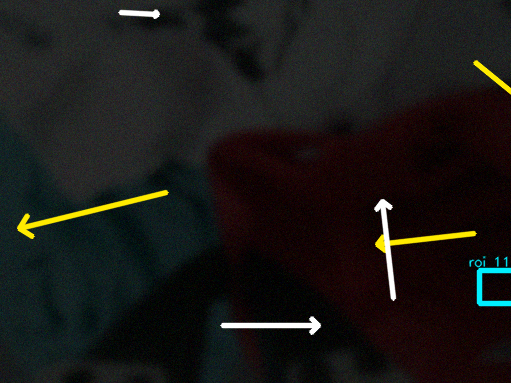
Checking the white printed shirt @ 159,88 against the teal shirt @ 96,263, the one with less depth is the white printed shirt.
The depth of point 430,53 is 15.2 centimetres.
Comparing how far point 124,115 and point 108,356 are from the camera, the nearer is point 108,356.
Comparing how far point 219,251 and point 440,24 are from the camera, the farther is point 440,24.
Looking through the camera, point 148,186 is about 16.3 centimetres away.
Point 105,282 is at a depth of 17.5 centimetres.
